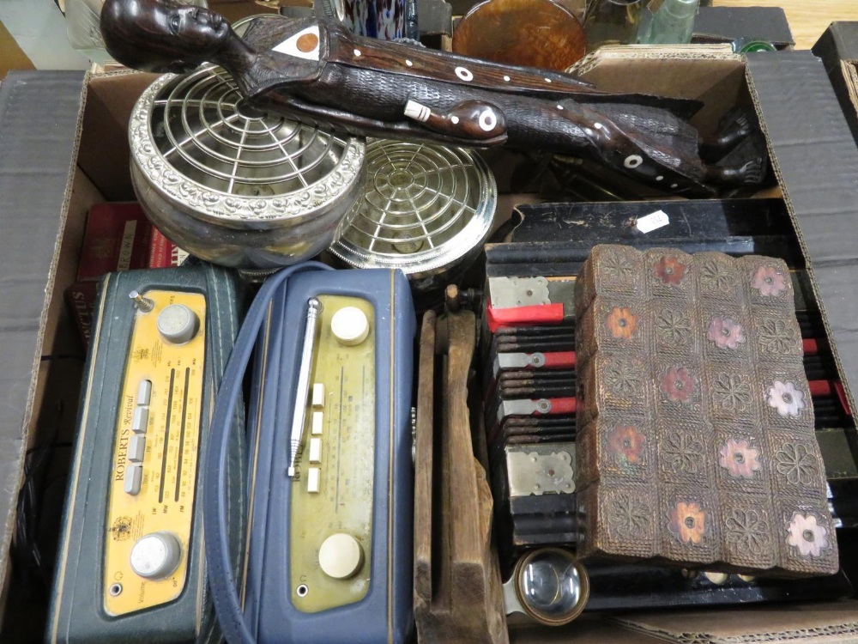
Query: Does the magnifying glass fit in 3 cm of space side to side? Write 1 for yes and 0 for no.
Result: 0
